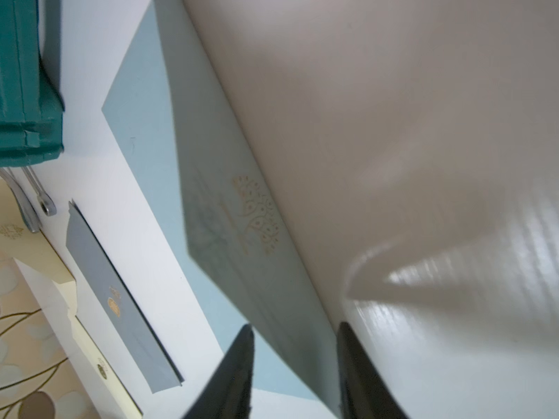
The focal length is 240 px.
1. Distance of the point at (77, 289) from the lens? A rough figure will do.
Depth: 38 cm.
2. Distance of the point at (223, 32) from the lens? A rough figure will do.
Depth: 11 cm.
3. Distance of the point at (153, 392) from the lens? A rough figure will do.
Depth: 32 cm.
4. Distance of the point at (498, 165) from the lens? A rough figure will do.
Depth: 7 cm.
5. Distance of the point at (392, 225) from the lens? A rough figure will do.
Depth: 9 cm.
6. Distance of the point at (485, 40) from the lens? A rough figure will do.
Depth: 6 cm.
